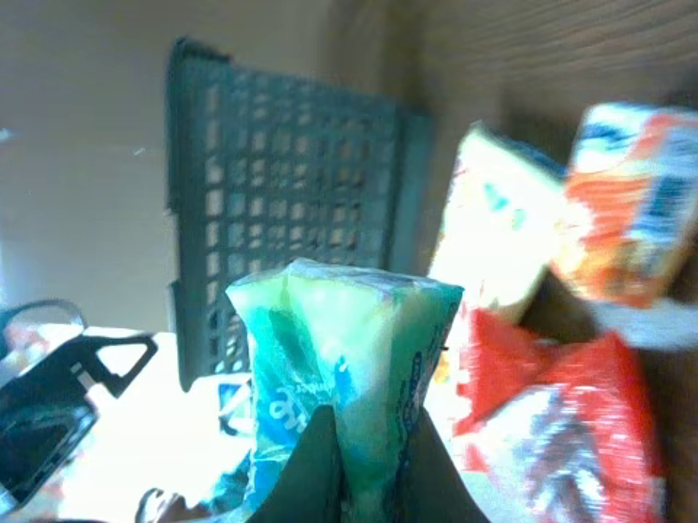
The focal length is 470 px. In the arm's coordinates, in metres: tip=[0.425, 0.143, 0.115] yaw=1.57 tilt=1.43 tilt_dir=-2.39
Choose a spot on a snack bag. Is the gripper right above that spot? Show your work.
Snack bag: at (652, 151)
Spot straight below the gripper: (367, 432)
Offset right in the picture ≈ -0.015 m, after correcting for the viewing angle (in raw pixels, the point is right of the landing spot)
Offset up in the picture ≈ 0.092 m
Picture right, in the arm's axes = (cos(yaw), sin(yaw)) = (cos(1.57), sin(1.57)) = (0.001, 1.000)
Picture up, in the arm's axes = (-sin(yaw), cos(yaw)) = (-1.000, 0.001)
Move = offset right × picture right + offset up × picture up = -0.015 × (0.001, 1.000) + 0.092 × (-1.000, 0.001) = (-0.092, -0.015) m
New position = tip + move = (0.425, 0.143) + (-0.092, -0.015) = (0.333, 0.128) m
Distance to move = √((-0.092)² + (-0.015)²) = 0.093 m
Lined up (within 0.02 m)? 0.093 ≥ 0.02, so no
